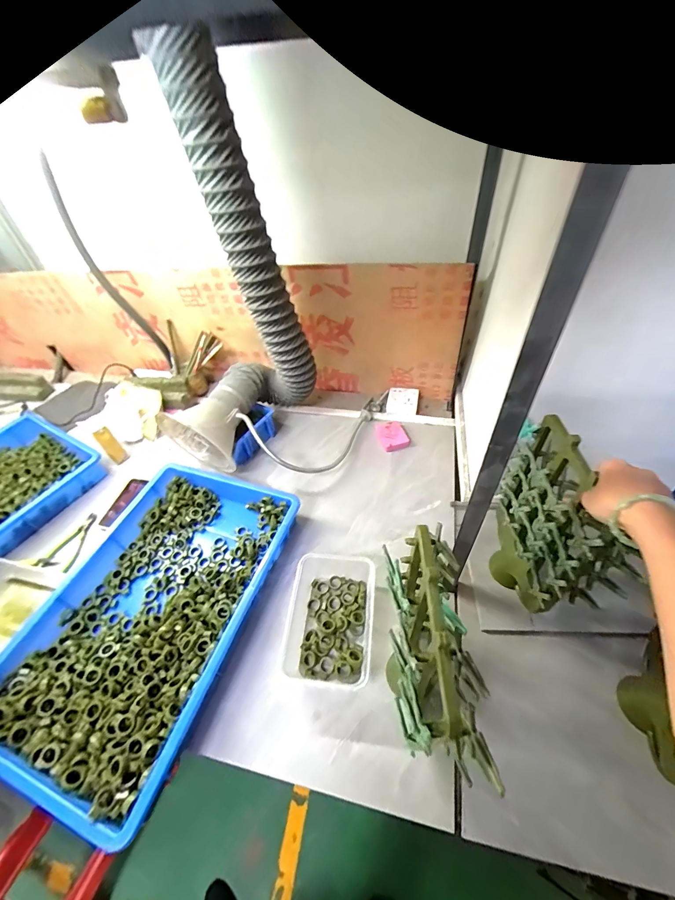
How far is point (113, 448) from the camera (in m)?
0.951
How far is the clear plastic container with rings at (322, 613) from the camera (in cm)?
65.5
